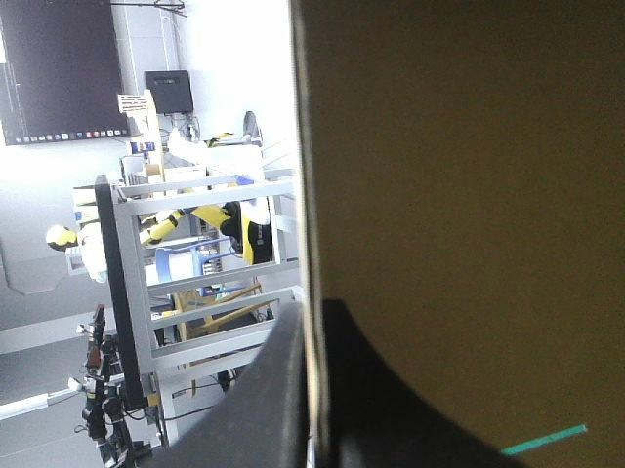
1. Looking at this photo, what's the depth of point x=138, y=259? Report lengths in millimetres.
1570 millimetres.
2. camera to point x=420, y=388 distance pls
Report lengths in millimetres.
170 millimetres.
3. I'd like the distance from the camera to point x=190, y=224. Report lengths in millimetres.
4710 millimetres.
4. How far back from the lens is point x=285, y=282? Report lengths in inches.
127.3 inches.
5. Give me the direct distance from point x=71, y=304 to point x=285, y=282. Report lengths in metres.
3.255 metres.
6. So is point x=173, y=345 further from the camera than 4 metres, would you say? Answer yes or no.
No.
